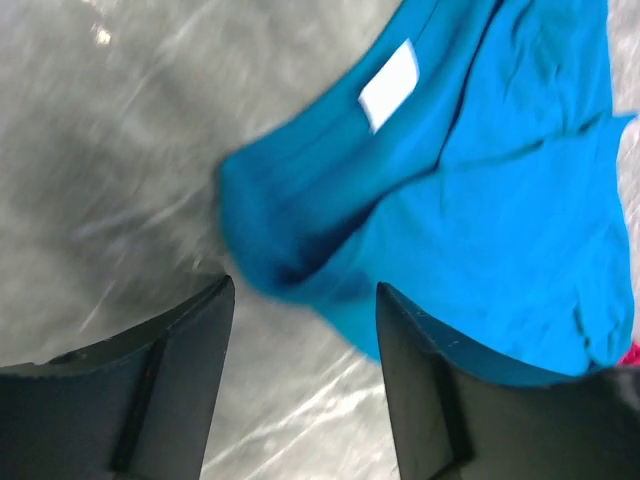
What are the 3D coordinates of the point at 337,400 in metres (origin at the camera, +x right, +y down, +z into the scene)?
(0.011, 0.090, 0.223)

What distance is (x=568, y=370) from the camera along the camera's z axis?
1.439 ft

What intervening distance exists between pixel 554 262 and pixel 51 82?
0.327m

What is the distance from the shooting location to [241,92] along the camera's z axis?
0.127 m

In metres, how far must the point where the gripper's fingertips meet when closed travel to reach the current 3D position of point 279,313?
0.030

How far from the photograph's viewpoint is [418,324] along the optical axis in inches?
3.90

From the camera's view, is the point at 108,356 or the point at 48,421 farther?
the point at 108,356

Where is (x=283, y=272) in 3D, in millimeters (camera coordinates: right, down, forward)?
(-14, 12, 161)

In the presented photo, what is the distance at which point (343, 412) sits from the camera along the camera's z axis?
0.760 feet

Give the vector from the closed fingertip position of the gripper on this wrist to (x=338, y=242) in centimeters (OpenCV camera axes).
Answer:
(1.5, -1.8, 2.4)

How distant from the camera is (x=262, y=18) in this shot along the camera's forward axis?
0.121 m

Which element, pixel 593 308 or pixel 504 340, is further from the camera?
pixel 593 308

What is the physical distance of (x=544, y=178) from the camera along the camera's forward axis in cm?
24.3

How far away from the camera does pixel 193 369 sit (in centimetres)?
10.5

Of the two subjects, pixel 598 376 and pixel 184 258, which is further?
pixel 184 258

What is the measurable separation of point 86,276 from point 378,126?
11.9 cm

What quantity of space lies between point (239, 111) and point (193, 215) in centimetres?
3.8

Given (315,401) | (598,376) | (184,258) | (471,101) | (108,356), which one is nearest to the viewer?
(598,376)

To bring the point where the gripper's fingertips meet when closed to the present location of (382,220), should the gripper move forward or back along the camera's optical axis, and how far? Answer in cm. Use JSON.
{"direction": "forward", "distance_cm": 2.9}

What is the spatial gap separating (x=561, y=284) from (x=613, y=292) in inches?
5.95

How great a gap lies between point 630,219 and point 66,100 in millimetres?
466

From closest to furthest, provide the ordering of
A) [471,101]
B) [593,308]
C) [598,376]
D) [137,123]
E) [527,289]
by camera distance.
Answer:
[598,376]
[137,123]
[471,101]
[527,289]
[593,308]

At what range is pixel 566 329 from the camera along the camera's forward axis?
1.245 ft

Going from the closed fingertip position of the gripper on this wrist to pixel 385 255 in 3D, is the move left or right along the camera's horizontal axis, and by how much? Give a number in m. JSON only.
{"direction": "right", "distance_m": 0.038}

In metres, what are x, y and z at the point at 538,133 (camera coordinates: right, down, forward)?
(0.126, -0.062, 0.222)

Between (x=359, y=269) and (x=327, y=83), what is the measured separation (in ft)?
0.268

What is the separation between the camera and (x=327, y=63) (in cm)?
13.9
